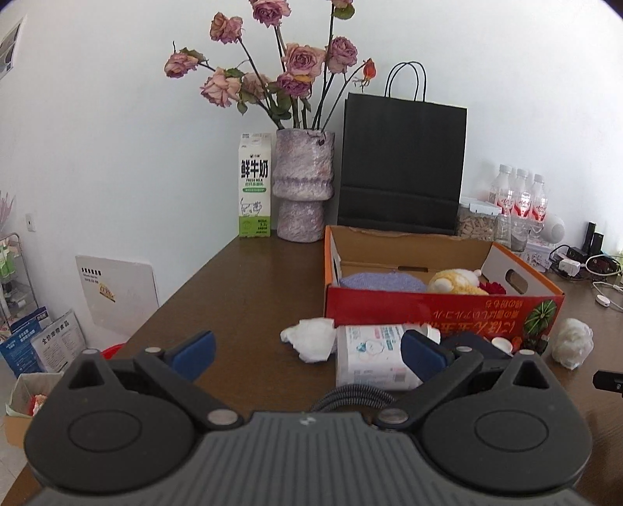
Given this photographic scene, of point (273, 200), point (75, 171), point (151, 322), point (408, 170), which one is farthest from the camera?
point (75, 171)

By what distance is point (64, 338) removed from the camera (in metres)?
0.937

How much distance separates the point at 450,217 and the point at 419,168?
0.408ft

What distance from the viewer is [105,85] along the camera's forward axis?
64.4cm

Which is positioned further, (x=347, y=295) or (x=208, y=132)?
(x=208, y=132)

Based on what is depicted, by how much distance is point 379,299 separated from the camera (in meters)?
0.288

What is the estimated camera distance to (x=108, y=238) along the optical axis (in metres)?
0.843

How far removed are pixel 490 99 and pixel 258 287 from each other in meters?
0.717

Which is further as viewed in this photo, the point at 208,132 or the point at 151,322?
the point at 208,132

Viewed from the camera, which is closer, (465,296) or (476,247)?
(465,296)

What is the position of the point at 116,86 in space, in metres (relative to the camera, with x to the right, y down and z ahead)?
(-0.608, -0.550, 0.646)

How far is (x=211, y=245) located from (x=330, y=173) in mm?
404

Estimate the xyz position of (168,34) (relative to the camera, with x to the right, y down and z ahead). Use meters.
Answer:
(-0.410, -0.660, 0.577)

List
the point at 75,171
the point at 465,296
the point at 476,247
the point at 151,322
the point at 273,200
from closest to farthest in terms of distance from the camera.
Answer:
the point at 465,296, the point at 151,322, the point at 476,247, the point at 273,200, the point at 75,171

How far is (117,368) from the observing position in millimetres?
79

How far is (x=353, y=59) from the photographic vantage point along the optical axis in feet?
1.425

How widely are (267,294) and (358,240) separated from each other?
189 mm

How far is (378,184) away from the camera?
0.575 meters

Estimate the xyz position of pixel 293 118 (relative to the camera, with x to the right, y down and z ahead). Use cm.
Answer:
(-3.2, -28.6, 53.7)

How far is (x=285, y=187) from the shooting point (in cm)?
58.8

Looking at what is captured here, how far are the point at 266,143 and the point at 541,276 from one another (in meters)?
0.587

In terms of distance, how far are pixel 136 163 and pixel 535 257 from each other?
44.02 inches

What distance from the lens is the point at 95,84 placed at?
2.111ft
